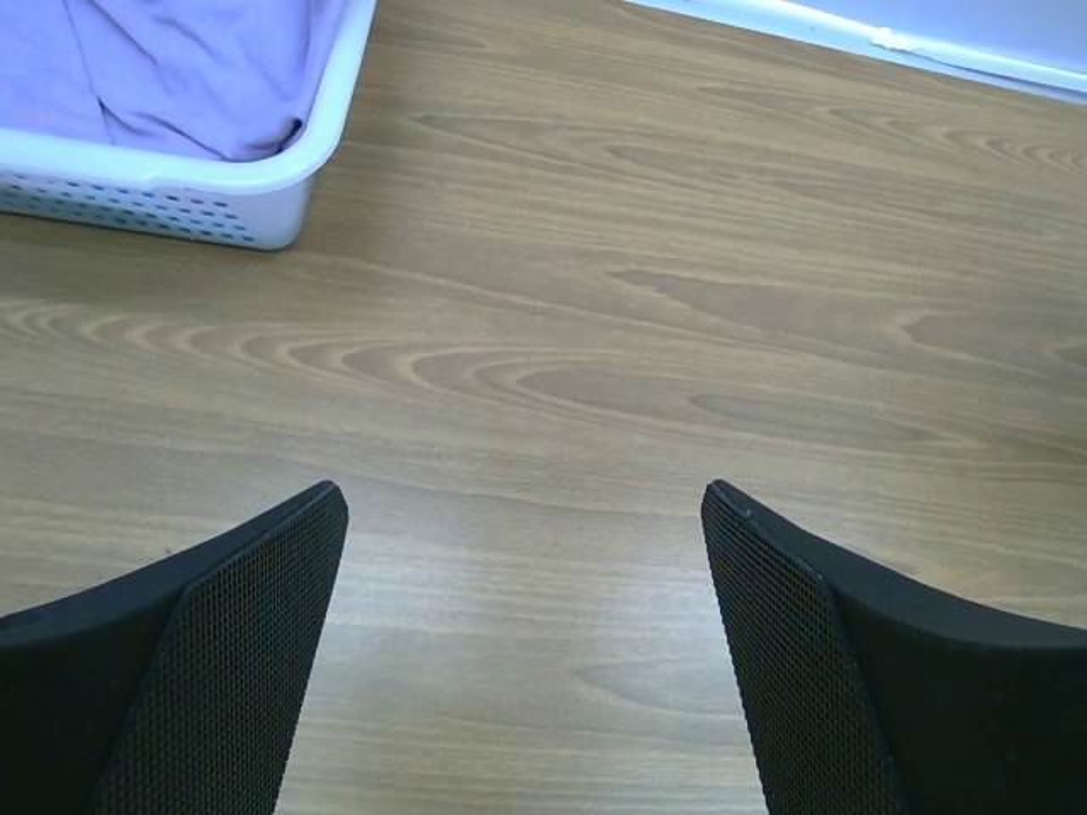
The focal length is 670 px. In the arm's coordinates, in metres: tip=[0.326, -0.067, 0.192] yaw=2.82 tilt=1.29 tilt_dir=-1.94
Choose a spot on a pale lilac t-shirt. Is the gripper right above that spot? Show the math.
Pale lilac t-shirt: at (170, 68)
Going straight down, the gripper lands at: (471, 598)
Gap right in the image ~ -0.162 m
Gap up in the image ~ 0.240 m
Image right, in the arm's axes = (cos(yaw), sin(yaw)) = (cos(2.82), sin(2.82)) = (-0.949, 0.316)
Image up, in the arm's axes = (-sin(yaw), cos(yaw)) = (-0.316, -0.949)
Move = gap right * image right + gap up * image up = -0.162 * (-0.949, 0.316) + 0.240 * (-0.316, -0.949) = (0.078, -0.279) m
Goal = tip + move = (0.326, -0.067) + (0.078, -0.279) = (0.404, -0.346) m
Length of the move = sqrt(0.078**2 + (-0.279)**2) = 0.290 m
Lined up (within 0.02 m)? 0.290 >= 0.02, so no
